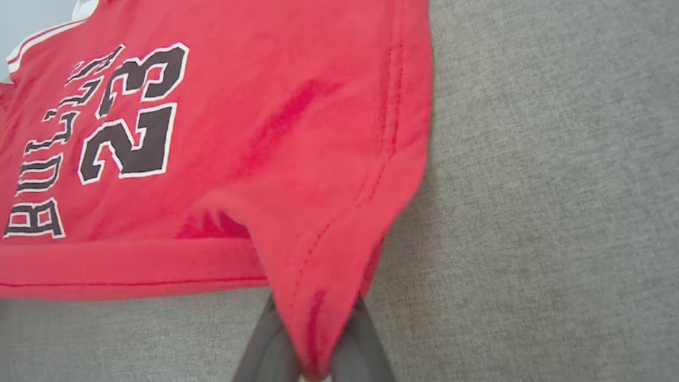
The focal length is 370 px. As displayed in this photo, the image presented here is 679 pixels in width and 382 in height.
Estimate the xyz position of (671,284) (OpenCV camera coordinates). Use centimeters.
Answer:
(9.7, 2.7, 10.4)

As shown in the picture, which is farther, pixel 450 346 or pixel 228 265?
pixel 228 265

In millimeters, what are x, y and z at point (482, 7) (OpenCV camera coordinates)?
(60, -76, 165)

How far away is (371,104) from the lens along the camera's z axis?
6.43 inches

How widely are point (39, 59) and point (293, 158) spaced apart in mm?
330

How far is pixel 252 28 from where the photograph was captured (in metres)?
0.210

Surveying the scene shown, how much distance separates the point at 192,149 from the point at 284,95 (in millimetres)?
56

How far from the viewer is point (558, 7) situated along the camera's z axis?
5.96 inches

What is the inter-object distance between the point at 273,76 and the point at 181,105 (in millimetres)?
58

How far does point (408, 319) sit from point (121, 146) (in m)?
0.190

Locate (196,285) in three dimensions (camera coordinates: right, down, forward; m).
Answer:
(-0.060, 0.039, 0.149)

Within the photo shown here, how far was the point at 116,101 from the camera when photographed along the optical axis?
23.8cm

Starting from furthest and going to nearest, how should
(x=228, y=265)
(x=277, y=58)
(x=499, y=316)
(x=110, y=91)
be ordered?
(x=110, y=91) → (x=277, y=58) → (x=228, y=265) → (x=499, y=316)

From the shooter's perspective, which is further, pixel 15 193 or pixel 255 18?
pixel 15 193

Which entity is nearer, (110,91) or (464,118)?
(464,118)

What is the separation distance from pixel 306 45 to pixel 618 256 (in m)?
0.156

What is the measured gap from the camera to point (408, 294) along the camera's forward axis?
0.130 meters

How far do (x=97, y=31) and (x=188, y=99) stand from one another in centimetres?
18.1

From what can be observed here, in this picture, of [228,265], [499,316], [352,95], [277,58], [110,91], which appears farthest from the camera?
[110,91]

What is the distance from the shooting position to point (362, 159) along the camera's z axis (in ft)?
0.504

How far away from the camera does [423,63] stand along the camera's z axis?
0.164 metres

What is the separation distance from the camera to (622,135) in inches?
4.86

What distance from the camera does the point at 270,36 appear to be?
0.201 metres
